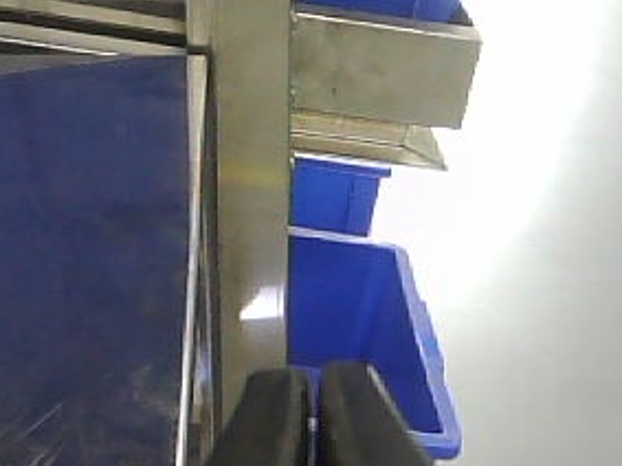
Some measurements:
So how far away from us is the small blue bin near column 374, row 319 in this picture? 4.2 ft.
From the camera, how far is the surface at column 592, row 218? 7.1 ft.
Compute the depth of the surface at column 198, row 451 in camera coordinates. 1.2 ft.
